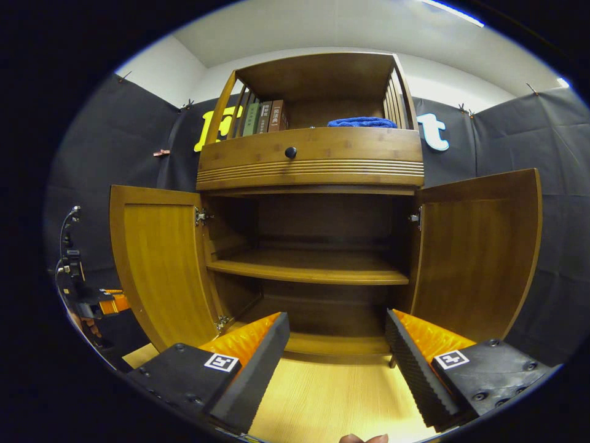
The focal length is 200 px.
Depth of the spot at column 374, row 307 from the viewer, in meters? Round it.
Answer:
about 0.70 m
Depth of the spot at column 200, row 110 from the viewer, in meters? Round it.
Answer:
about 0.96 m
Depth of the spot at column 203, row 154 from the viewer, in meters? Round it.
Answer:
about 0.47 m
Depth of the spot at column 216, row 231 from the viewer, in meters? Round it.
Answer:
about 0.56 m
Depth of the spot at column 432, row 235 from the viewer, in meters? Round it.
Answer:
about 0.29 m
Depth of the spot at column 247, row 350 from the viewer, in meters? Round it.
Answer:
about 0.09 m
